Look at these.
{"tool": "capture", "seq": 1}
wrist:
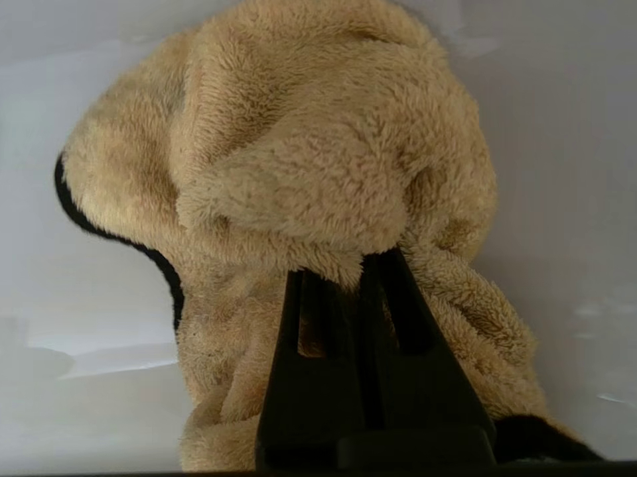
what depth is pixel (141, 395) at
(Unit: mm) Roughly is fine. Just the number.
191

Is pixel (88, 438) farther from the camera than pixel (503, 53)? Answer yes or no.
Yes

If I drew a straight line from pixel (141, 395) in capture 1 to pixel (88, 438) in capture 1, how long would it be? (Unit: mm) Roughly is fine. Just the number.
40

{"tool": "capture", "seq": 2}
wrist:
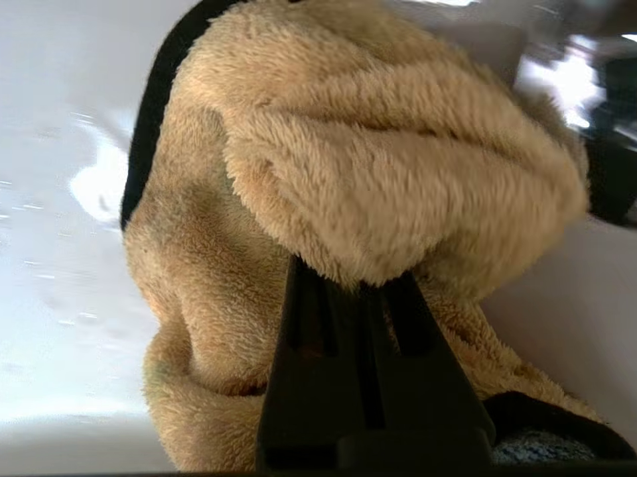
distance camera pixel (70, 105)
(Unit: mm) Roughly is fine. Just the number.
156

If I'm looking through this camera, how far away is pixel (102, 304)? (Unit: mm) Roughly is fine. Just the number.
188

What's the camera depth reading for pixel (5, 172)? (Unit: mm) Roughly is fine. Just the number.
167

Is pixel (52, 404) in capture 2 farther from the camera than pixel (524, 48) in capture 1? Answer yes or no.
Yes

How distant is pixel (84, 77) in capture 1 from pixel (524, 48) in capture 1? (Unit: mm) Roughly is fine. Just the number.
152

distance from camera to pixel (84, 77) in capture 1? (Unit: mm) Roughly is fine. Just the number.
148

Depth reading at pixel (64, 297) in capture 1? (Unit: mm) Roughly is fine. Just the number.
178

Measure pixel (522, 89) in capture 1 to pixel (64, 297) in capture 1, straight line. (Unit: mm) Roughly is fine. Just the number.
196

